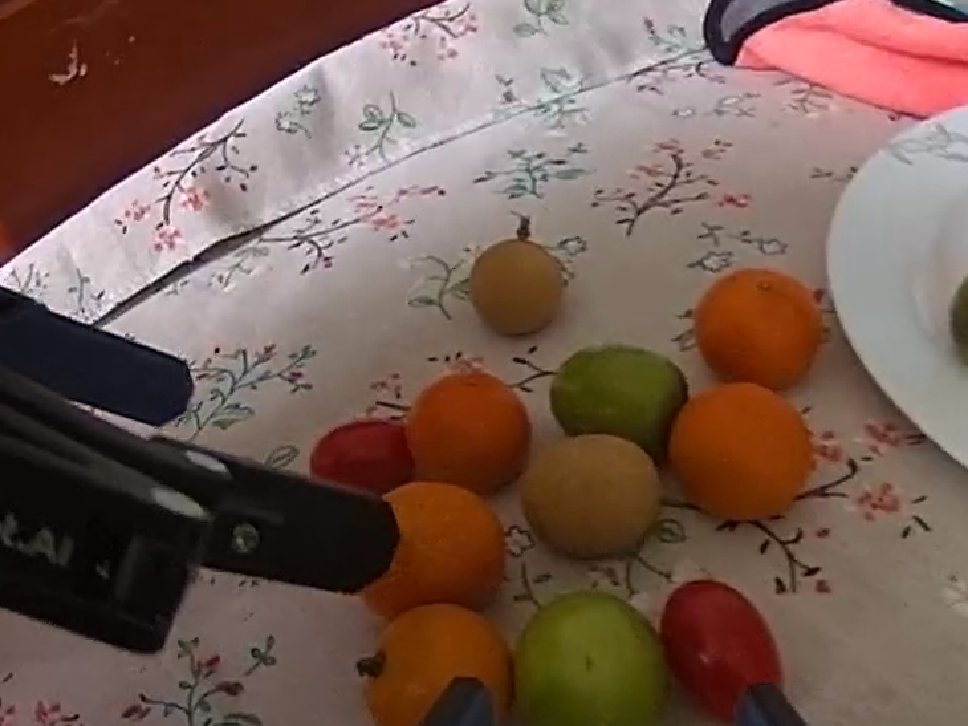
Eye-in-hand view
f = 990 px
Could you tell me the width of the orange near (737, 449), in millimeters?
Around 32 mm across.
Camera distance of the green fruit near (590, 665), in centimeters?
17.8 cm, roughly.
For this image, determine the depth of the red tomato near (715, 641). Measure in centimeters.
I'd say 18.6 cm.
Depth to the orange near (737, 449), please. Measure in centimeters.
About 21.3 cm from the camera.
